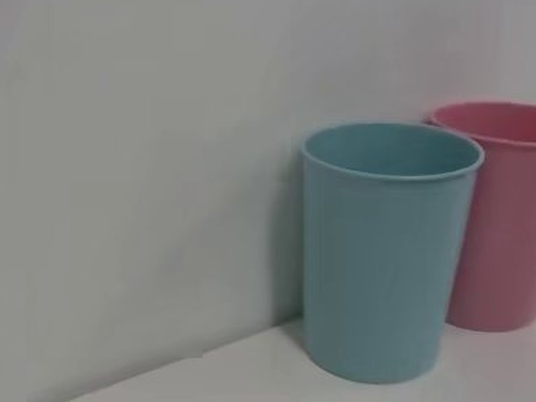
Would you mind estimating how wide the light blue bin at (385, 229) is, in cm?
14.3 cm
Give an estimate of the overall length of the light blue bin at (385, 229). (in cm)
26.4 cm
